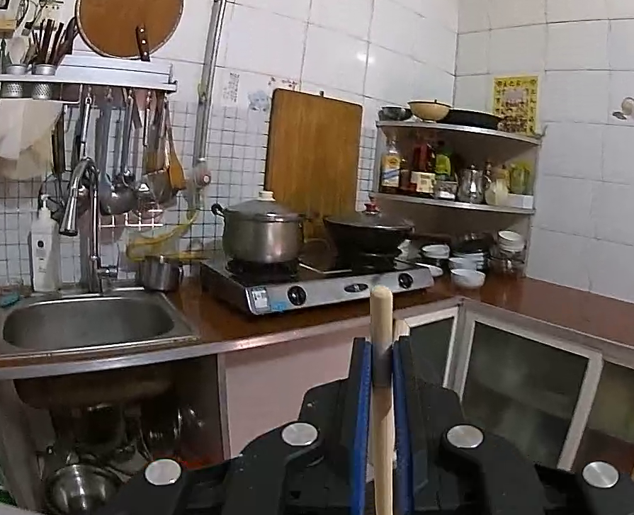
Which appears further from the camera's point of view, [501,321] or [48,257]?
[501,321]

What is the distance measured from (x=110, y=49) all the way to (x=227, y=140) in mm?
531

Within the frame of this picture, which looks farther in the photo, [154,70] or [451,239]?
[451,239]

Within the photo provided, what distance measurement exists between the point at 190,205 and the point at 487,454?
4.767 ft

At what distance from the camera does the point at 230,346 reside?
3.210ft

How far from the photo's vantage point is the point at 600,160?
1519 millimetres

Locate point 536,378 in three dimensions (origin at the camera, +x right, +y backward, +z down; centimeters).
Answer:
(71.6, -128.4, 41.2)

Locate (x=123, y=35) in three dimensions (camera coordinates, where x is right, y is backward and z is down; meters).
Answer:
(-0.643, -1.173, -0.691)

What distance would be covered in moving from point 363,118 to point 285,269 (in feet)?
2.83

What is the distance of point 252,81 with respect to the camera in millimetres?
1488

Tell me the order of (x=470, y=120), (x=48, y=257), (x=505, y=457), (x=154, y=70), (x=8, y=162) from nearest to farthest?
(x=505, y=457), (x=8, y=162), (x=48, y=257), (x=154, y=70), (x=470, y=120)

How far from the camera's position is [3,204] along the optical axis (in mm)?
1086

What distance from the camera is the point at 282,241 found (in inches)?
48.79

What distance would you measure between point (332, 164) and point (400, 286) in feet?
2.04

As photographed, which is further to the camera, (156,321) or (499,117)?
(499,117)

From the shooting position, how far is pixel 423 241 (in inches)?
81.70

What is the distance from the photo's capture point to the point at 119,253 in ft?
4.26

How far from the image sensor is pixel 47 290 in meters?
1.16

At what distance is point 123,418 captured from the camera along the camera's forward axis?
1.11 meters

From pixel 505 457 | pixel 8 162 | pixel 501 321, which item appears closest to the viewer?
pixel 505 457

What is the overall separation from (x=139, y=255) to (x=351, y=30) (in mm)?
1231

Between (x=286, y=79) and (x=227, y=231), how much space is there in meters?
0.69

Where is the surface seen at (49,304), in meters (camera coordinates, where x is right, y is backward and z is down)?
(-0.751, -1.050, 0.134)
